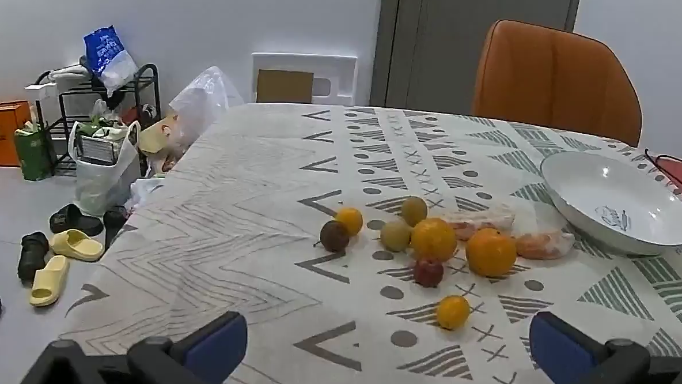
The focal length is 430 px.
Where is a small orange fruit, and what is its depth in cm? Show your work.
Pixel: (489, 248)
Edges: (467, 242), (513, 265)
Size in pixels = sqrt((513 - 467)^2 + (265 - 242)^2) = 51 px
True size ≈ 4.5 cm
Distance from the camera = focal length * true size / size in pixels = 430 * 4.5 / 51 = 37.9 cm
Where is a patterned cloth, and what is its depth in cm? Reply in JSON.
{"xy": [345, 342], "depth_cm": 27.8}
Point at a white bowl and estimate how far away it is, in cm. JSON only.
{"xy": [604, 196], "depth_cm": 51.0}
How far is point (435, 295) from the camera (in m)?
0.334
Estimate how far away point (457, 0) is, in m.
1.678
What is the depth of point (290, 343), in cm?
26.9
